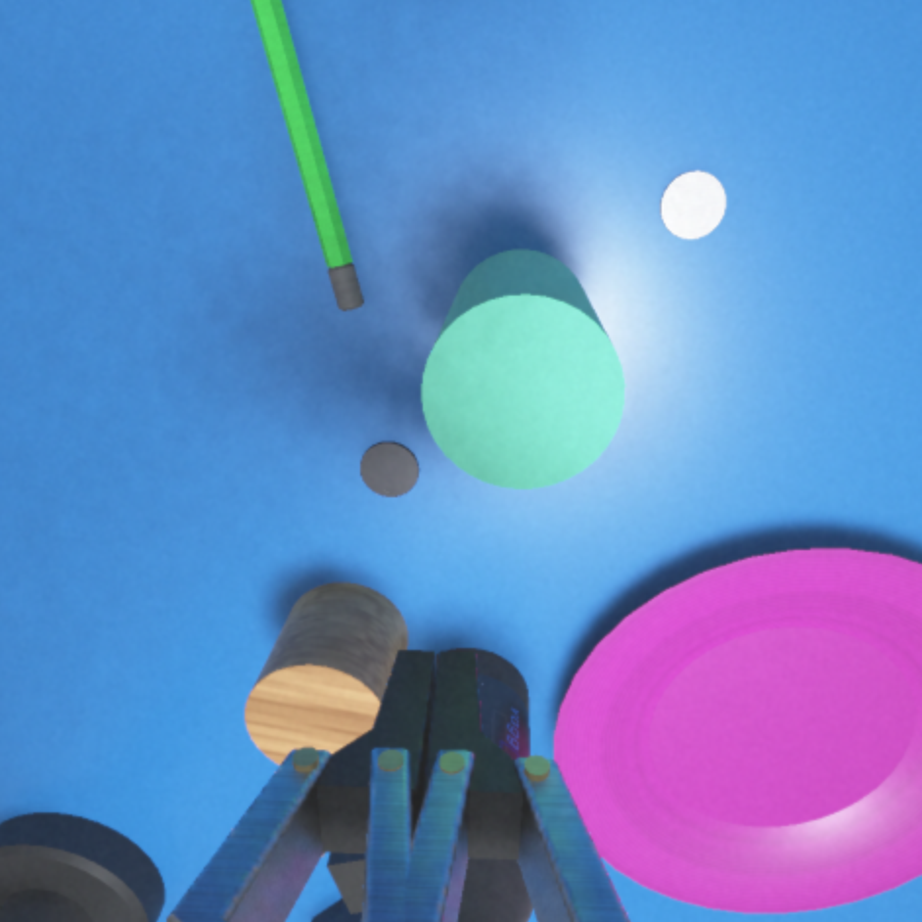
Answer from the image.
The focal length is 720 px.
### how far do I still have to push forward to be even with the cylinder at x=325, y=670
Answer in millimetres. No need to be exact. Don't use digits.
Fifty-three millimetres

### how far do I still have to push forward to be even with the cylinder at x=523, y=374
Answer in millimetres. No need to be exact. Don't use digits.
Twenty-two millimetres

### how far do I still have to push forward to be even with the pencil
Answer in millimetres. No need to be exact. Don't use digits.
Ninety-seven millimetres

### how far do I still have to push forward to be even with the plate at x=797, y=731
Answer in millimetres. No need to be exact. Don't use digits.
Ninety-three millimetres

### how far do I still have to push forward to be even with the coin at x=390, y=468
Answer in millimetres. No need to be exact. Don't use digits.
One hundred one millimetres

### how far do I still have to push forward to be even with the coin at x=691, y=204
Answer in millimetres. No need to be exact. Don't use digits.
One hundred millimetres

### By how much, and which way, is the coin at x=691, y=204 off to the side of the gripper in millimetres? No need to be exact. Don't use digits.
Right seventy-one millimetres

### Okay so which is closer to the fingers, pixel x=494, y=49 or pixel x=318, y=290?
Pixel x=318, y=290

